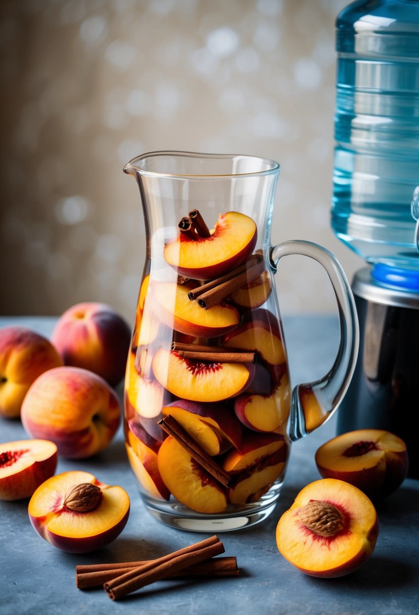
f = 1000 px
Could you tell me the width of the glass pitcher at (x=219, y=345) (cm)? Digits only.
15.5

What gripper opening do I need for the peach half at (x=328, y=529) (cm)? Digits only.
6.8

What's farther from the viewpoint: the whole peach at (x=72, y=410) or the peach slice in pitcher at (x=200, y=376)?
whole peach

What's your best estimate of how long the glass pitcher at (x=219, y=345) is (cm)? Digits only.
26.0

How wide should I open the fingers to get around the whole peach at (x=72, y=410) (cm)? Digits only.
7.3

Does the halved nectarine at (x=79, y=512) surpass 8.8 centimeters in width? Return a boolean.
False

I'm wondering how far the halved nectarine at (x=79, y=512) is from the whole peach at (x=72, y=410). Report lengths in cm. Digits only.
13.8

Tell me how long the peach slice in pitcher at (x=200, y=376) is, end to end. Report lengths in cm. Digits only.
6.5

